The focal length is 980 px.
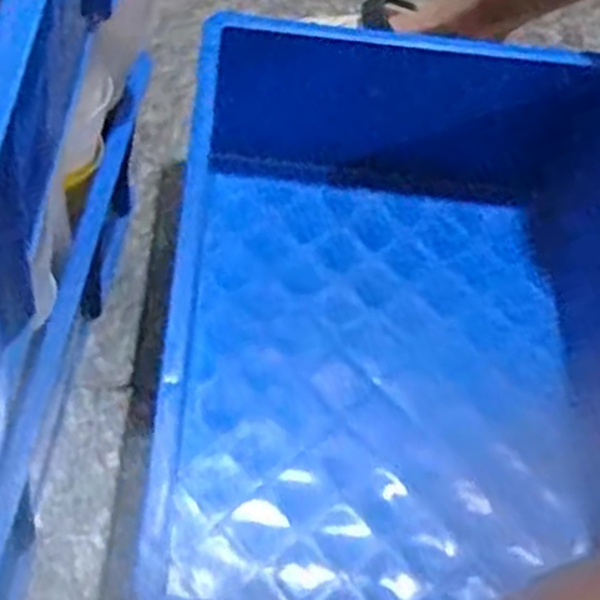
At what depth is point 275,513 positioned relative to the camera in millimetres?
728

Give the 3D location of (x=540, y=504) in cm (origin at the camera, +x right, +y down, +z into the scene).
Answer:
(16.7, 14.2, 73.6)

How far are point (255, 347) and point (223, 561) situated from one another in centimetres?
16.9

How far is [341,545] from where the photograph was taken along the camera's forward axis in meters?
0.72

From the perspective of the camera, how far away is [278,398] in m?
0.77

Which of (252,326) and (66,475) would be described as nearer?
(66,475)

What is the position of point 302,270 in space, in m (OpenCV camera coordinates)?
(0.001, -0.027, 0.858)

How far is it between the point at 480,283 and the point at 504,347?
2.58 inches

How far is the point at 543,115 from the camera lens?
0.86 m

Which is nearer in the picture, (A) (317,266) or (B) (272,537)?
(B) (272,537)

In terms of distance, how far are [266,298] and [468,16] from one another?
0.30m

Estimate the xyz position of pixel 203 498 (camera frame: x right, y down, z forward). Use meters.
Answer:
(-0.071, 0.144, 0.725)

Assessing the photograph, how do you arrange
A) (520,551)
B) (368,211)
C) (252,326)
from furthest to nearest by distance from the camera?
1. (368,211)
2. (252,326)
3. (520,551)

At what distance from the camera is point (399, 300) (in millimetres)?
861

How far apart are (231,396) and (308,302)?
0.419 feet

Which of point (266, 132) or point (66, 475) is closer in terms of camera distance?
point (66, 475)

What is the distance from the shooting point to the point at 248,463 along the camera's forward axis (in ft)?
2.42

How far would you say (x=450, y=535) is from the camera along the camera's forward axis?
72.4cm

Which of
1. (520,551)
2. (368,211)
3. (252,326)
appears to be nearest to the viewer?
(520,551)

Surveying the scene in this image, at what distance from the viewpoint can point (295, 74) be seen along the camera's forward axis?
0.83 metres

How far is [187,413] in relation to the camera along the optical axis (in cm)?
74.4

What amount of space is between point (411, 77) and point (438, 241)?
14.9cm

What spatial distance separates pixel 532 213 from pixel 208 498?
39.2 centimetres
